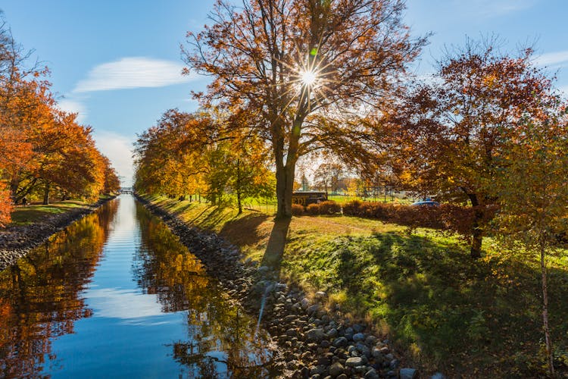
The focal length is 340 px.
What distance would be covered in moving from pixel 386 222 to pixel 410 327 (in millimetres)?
4522

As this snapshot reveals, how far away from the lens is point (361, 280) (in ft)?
35.0

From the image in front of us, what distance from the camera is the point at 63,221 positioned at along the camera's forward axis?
36719 mm

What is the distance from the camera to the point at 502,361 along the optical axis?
6.18 metres

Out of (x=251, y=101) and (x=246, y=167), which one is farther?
(x=246, y=167)

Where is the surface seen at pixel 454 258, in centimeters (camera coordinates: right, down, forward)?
(527, 212, 1054)

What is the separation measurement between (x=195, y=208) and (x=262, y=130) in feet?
83.7

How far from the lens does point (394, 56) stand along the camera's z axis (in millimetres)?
18422

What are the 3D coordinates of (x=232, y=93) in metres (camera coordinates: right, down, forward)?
(-3.07, -5.66, 20.19)

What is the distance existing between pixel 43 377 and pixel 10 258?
51.8 ft

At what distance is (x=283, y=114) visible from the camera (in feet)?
70.4

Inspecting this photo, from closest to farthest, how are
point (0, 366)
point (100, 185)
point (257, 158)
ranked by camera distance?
point (0, 366) < point (257, 158) < point (100, 185)

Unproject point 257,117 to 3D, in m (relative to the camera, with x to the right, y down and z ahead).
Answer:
(-1.59, -4.27, 20.16)

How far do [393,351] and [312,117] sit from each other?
17269mm

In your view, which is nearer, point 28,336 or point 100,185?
point 28,336

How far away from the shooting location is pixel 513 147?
6039 millimetres

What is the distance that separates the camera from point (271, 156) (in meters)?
23.4

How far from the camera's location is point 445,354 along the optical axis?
6691 millimetres

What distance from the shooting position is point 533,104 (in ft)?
28.9

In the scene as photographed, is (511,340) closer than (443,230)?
Yes

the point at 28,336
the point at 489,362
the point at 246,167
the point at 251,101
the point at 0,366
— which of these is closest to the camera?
the point at 489,362

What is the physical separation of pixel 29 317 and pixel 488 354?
1252cm

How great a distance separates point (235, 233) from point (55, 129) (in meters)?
21.0
